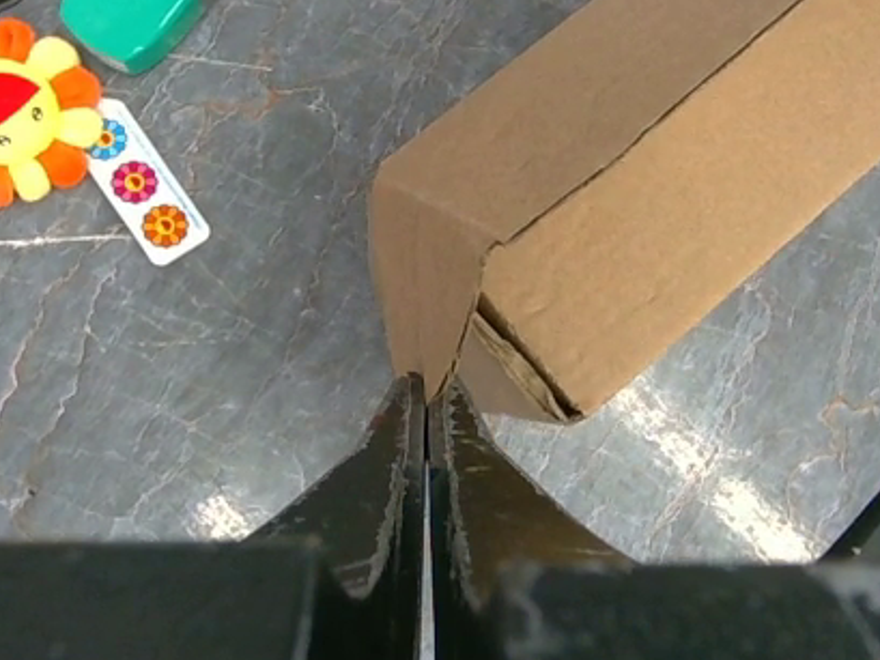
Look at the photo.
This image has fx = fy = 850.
<question>If this photo were printed mirror-reversed across a two-page spread, which page would the flower toy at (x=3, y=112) be on, right or left?</question>
<answer>Right</answer>
<question>If the flower toy were removed, would the number of items to the right of the gripper, from the camera's view, go down?</question>
<answer>No</answer>
